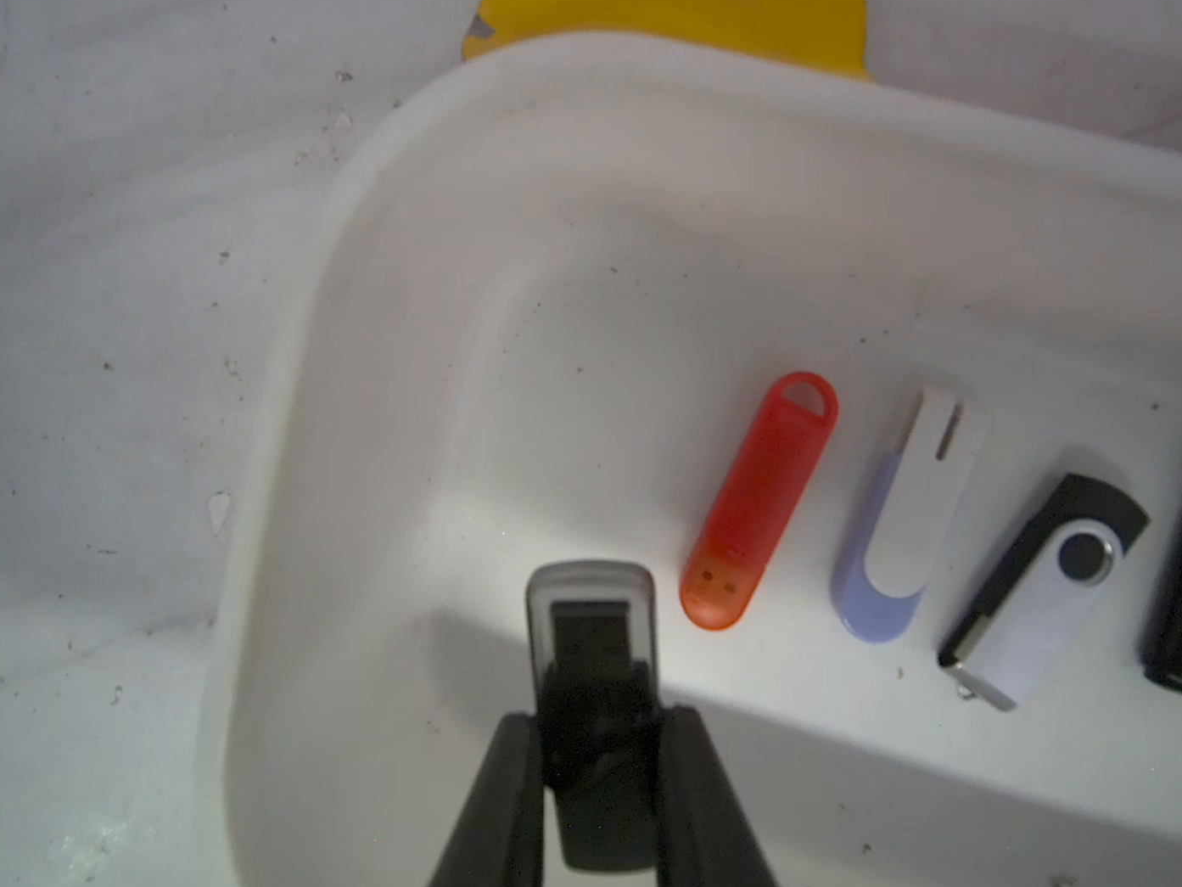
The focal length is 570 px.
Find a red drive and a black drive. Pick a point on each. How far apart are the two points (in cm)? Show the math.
Red drive: at (753, 500), depth: about 14.1 cm
Black drive: at (586, 618), depth: about 8.5 cm
Gap in the image plane: about 4.1 cm
Depth gap = 14.1 - 8.5 = 5.6 cm
Total distance = sqrt(gap in the image plane^2 + depth gap^2) = sqrt(4.1^2 + 5.6^2) = 6.9 cm
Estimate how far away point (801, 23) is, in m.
0.139
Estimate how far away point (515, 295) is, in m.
0.149
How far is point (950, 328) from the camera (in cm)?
14.1
